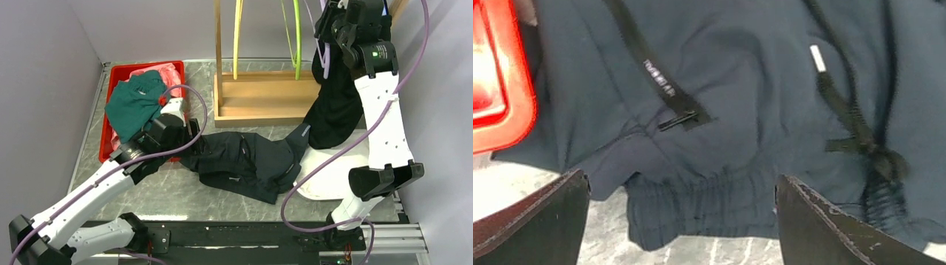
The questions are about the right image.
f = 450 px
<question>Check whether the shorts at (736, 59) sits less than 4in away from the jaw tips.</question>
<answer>No.</answer>
